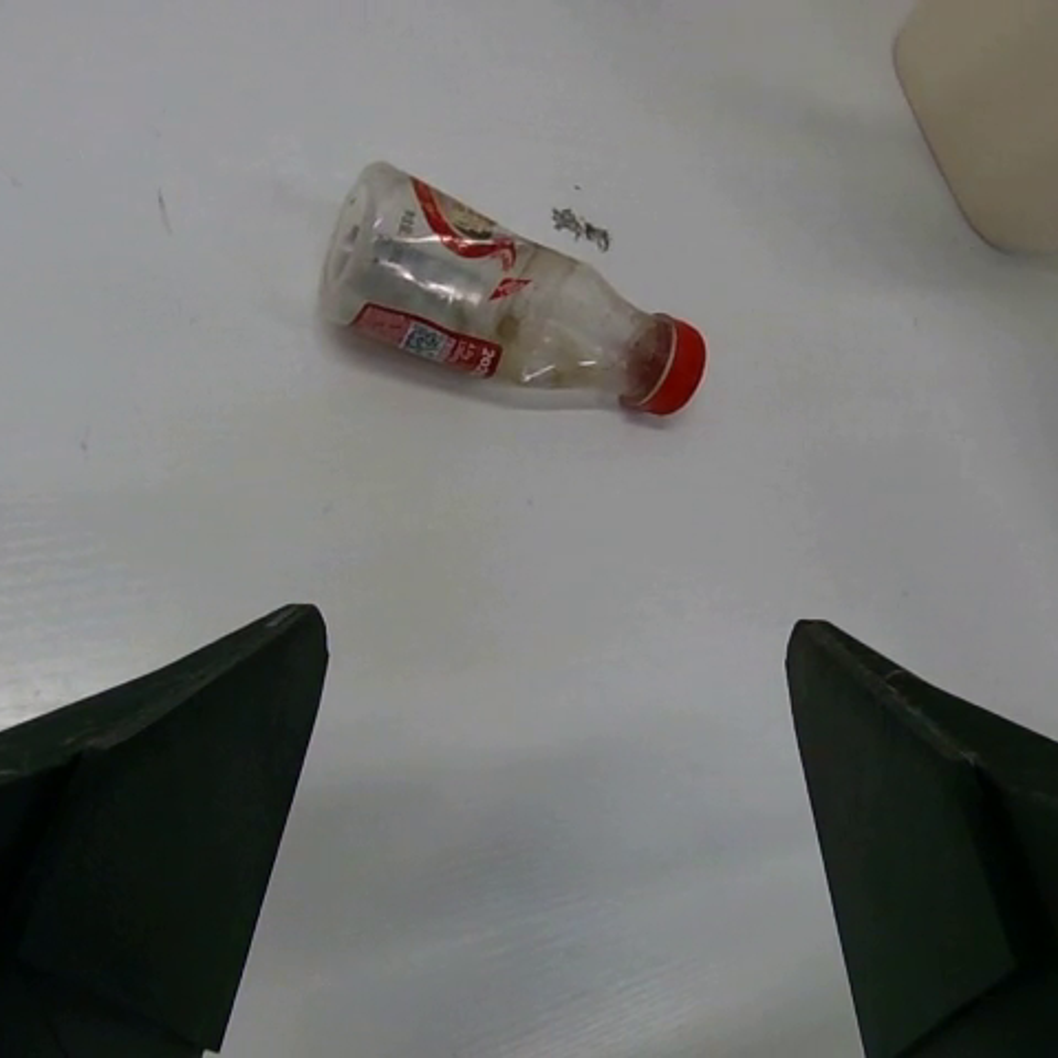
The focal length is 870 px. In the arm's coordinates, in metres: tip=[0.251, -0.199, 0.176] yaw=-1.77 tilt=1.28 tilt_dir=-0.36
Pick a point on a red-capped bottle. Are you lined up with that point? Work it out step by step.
Red-capped bottle: at (510, 320)
Spot straight below the gripper: (341, 740)
Offset right in the picture ≈ 0.034 m
Offset up in the picture ≈ 0.145 m
Picture right, in the arm's axes = (cos(yaw), sin(yaw)) = (cos(-1.77), sin(-1.77)) = (-0.198, -0.980)
Picture up, in the arm's axes = (-sin(yaw), cos(yaw)) = (0.980, -0.198)
Move = offset right × picture right + offset up × picture up = 0.034 × (-0.198, -0.980) + 0.145 × (0.980, -0.198) = (0.135, -0.062) m
Goal = tip + move = (0.251, -0.199) + (0.135, -0.062) = (0.386, -0.261) m
Distance to move = √(0.135² + (-0.062)²) = 0.149 m
Lined up (within 0.02 m)? 0.149 ≥ 0.02, so no
